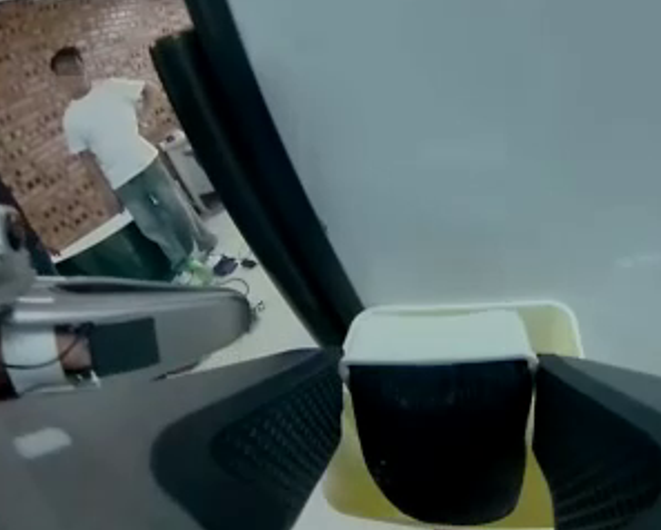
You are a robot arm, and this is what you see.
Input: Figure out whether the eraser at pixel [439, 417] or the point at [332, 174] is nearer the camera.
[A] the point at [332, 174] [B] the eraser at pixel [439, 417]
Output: B
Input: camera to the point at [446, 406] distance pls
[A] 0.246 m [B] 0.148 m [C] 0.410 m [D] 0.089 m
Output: D
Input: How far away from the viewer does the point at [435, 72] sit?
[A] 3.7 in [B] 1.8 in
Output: A
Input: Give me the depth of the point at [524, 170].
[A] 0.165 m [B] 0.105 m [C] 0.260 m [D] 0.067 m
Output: B
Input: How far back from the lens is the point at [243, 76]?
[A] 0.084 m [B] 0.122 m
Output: B
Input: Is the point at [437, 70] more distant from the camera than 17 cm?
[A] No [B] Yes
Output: A
